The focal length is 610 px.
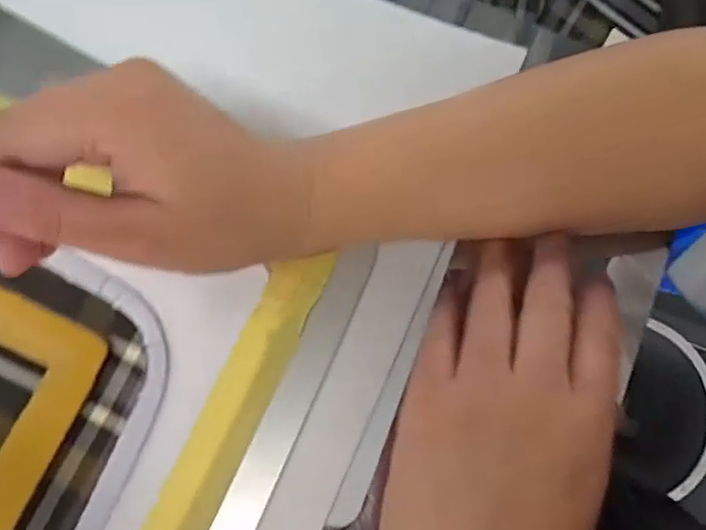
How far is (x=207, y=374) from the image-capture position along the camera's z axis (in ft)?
0.867

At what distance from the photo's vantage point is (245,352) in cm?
26.6

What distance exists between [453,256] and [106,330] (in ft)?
0.507

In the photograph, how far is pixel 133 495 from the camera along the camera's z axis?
0.827 feet

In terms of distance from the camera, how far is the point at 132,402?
260 mm

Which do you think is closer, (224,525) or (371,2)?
(224,525)

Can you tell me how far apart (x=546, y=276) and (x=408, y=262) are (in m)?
0.067

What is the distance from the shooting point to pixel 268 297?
27.1cm

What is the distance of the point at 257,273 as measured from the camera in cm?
27.3

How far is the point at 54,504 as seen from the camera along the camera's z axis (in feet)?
0.825

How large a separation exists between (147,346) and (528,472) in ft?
0.531

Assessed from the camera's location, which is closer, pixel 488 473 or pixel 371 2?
pixel 488 473

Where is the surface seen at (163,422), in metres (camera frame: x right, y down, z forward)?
(-0.078, 0.065, 0.259)

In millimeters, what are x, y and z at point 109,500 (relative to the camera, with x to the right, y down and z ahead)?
(-97, 94, 251)

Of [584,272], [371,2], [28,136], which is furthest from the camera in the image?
[371,2]

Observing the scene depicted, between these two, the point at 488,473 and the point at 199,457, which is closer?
the point at 488,473

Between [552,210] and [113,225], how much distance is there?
0.553 ft

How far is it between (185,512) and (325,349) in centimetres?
8.4

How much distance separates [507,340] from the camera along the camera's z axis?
217 mm

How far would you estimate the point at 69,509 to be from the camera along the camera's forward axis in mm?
251

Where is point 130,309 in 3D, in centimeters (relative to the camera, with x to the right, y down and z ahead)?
(-9.6, 1.9, 26.7)

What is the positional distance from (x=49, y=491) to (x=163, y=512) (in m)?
0.046

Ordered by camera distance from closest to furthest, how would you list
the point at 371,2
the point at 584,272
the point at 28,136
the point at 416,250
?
the point at 28,136
the point at 584,272
the point at 416,250
the point at 371,2
